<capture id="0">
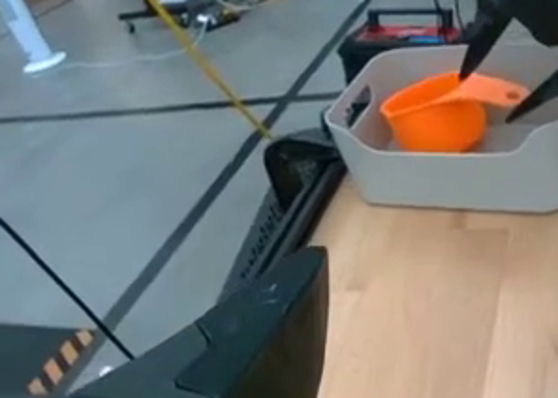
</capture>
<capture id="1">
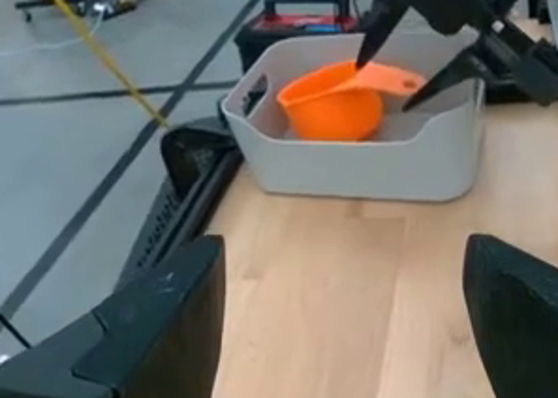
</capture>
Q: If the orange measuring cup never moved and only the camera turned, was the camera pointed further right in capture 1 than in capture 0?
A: yes
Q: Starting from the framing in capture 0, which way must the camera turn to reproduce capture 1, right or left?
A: right
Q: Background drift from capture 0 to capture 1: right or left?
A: left
